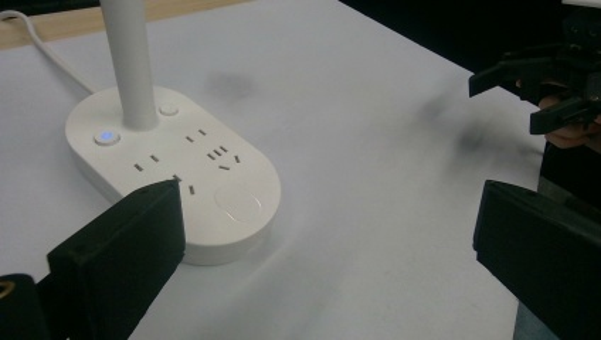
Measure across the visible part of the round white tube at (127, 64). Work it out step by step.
True size ≈ 2.1 cm
Edges: (114, 66), (149, 62)
Apparent size = √((149 - 114)² + (66 - 62)²) = 35 px
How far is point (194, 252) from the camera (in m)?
0.193
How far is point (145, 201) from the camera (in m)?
0.074
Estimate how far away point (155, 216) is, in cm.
7.4
